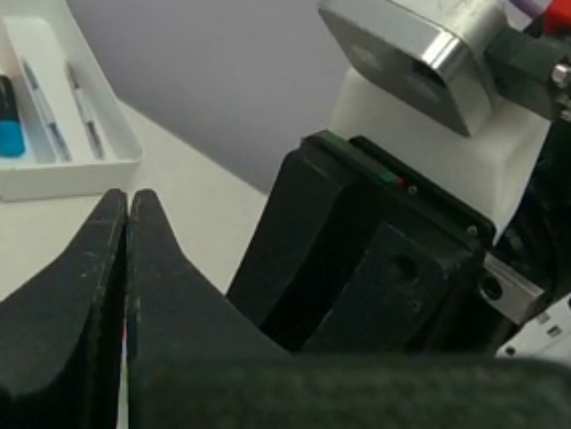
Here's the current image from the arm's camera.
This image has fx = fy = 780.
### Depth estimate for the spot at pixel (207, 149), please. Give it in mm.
~879mm

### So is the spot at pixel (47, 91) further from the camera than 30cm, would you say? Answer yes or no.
Yes

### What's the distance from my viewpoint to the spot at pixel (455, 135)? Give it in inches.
~8.4in

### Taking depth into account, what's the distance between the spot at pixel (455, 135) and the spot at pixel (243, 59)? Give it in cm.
~61.6cm

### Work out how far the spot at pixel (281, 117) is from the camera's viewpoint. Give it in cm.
~82.9cm

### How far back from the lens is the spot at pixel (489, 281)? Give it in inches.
~8.4in

